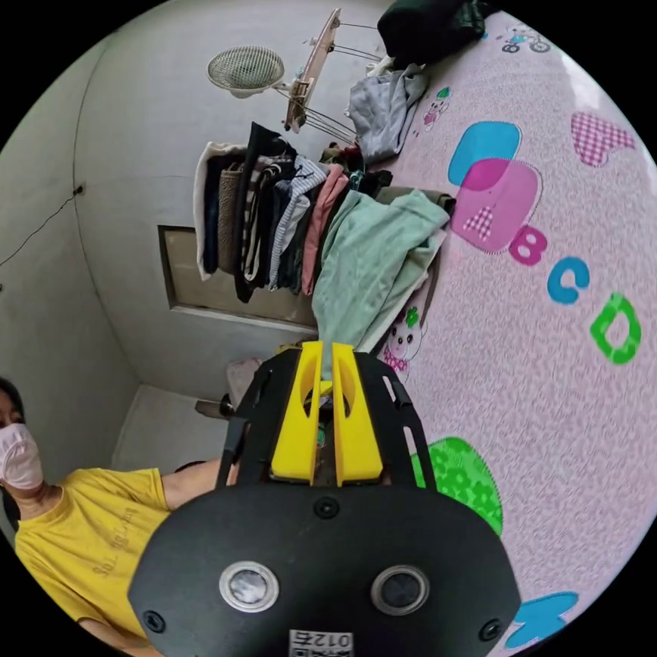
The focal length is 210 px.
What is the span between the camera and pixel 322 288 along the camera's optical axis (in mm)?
665

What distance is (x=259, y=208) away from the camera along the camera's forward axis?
1.914 feet

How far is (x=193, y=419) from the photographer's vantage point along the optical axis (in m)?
3.26

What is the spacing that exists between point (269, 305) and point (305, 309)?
43.3 cm

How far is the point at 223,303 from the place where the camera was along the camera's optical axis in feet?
8.07

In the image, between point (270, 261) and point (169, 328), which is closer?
point (270, 261)

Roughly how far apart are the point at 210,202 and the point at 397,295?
0.68 m

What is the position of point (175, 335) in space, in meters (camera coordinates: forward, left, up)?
(2.644, 2.236, -0.075)

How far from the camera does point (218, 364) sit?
3066 millimetres

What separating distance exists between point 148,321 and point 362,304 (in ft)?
10.94

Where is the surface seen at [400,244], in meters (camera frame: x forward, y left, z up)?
(0.336, -0.120, 0.142)

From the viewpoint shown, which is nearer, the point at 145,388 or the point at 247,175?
the point at 247,175

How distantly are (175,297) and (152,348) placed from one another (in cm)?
125.4

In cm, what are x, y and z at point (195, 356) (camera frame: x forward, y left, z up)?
(294.6, 208.2, -42.3)

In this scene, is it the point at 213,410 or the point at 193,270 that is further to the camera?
the point at 213,410

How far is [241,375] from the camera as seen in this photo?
2.53 m

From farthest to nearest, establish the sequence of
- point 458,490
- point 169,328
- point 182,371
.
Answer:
point 182,371
point 169,328
point 458,490

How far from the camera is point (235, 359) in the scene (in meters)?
3.02

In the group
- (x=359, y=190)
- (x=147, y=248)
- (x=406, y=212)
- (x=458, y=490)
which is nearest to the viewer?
(x=458, y=490)

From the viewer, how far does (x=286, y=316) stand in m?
2.66

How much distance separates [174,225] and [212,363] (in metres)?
2.15

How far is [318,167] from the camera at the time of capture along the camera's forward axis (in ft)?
1.77

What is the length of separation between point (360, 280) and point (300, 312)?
7.366ft
